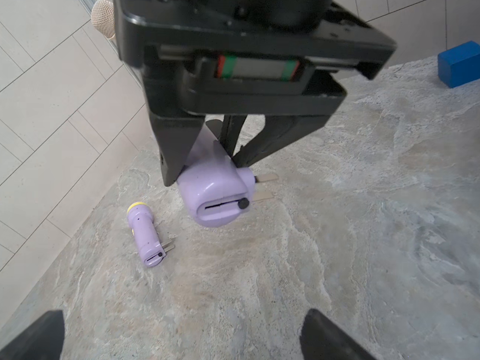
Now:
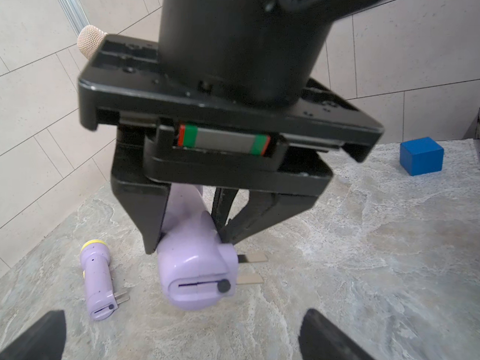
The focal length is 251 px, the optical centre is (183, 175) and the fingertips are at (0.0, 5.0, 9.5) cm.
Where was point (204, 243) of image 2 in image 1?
[225, 169]
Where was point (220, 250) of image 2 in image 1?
[239, 173]
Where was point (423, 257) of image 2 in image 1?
[458, 168]
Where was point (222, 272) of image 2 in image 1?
[242, 192]
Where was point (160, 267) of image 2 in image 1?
[186, 195]
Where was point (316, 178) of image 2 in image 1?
[333, 98]
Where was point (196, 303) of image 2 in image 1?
[221, 221]
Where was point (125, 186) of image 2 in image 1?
[166, 122]
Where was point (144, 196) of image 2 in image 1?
[183, 129]
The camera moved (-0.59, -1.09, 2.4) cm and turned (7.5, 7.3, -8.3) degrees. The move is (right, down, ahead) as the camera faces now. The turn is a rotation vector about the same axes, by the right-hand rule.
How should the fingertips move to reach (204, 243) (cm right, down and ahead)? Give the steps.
Match in image 1: (225, 169)
Lens distortion: small, but non-square pixels can throw off triangulation
Depth by eye ≈ 12.7 cm
Right of the camera ≈ 1.1 cm
Down from the camera ≈ 3.2 cm
Offset = (right, down, depth) − fingertips = (1.1, 3.2, 12.7) − (0.0, 5.0, 9.5) = (1.1, -1.8, 3.2) cm
Between the fingers? no
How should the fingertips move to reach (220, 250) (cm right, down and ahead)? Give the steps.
Match in image 1: (239, 173)
Lens distortion: small, but non-square pixels can throw off triangulation
Depth by eye ≈ 12.8 cm
Right of the camera ≈ 1.9 cm
Down from the camera ≈ 3.6 cm
Offset = (right, down, depth) − fingertips = (1.9, 3.6, 12.8) − (0.0, 5.0, 9.5) = (1.9, -1.4, 3.3) cm
Between the fingers? no
